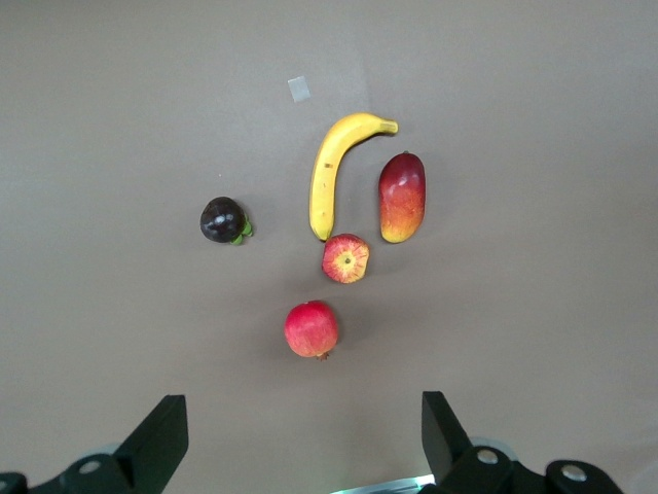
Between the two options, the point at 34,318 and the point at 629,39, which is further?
the point at 34,318

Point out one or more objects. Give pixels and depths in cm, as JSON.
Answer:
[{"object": "banana", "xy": [334, 170], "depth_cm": 53.8}, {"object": "apple", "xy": [346, 258], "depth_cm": 53.1}]

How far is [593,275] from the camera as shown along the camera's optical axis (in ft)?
1.979

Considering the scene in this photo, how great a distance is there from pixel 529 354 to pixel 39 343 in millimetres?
767

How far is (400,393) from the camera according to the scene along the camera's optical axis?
0.638 meters

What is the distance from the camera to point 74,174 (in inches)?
22.21

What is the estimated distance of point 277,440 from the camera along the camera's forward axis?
2.136ft

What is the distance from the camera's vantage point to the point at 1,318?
603 mm

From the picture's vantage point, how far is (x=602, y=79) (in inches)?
21.69

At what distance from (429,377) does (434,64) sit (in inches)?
18.32

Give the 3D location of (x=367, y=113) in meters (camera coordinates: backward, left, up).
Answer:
(-0.535, -0.047, 0.185)

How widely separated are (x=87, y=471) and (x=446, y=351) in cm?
58.6

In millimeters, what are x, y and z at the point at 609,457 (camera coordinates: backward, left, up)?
(-665, -466, -346)

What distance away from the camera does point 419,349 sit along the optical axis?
623 millimetres

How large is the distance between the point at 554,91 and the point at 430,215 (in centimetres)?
24.2

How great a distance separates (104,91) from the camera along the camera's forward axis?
54.4 cm

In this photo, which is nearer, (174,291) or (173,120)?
(173,120)

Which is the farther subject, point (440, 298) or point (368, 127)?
point (440, 298)
